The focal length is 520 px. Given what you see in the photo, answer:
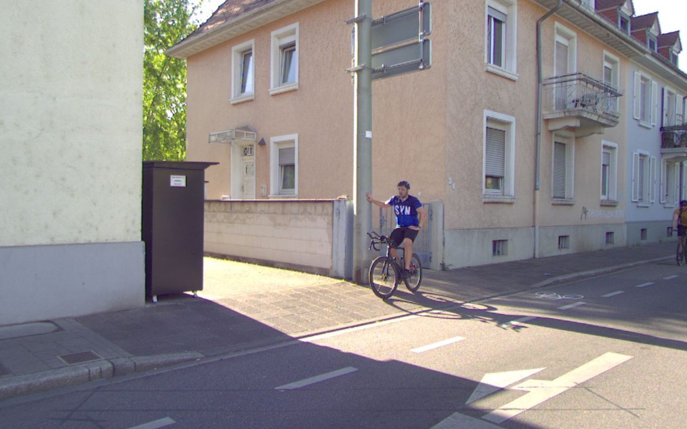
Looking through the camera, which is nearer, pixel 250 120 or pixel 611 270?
pixel 611 270

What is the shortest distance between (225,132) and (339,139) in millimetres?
4308

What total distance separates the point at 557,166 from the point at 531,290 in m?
7.99

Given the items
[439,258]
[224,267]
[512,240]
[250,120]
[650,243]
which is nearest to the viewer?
[224,267]

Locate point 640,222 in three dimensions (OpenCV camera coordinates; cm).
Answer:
(1184, 28, 2298)

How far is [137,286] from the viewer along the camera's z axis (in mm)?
6831

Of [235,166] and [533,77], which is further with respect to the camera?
[235,166]

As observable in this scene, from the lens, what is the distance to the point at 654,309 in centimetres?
875

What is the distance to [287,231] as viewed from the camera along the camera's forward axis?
11117 millimetres

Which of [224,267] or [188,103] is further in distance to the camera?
[188,103]

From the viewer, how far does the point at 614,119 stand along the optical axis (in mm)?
17540

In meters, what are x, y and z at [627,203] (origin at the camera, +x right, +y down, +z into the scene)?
(10.82, -0.44, 21.90)

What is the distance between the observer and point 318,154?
15.3 meters

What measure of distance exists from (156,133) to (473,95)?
60.9ft

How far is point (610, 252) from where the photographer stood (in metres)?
18.0

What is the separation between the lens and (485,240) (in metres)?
13.8

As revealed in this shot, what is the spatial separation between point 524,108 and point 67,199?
12611mm

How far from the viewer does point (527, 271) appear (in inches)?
489

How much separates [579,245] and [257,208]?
38.2 ft

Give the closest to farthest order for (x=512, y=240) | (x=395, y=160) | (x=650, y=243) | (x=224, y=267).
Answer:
1. (x=224, y=267)
2. (x=395, y=160)
3. (x=512, y=240)
4. (x=650, y=243)

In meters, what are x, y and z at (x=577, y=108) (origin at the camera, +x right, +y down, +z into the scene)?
(6.54, -2.91, 15.82)

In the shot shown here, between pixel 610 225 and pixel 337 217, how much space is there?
1407cm

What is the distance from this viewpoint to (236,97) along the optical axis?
17.9 meters
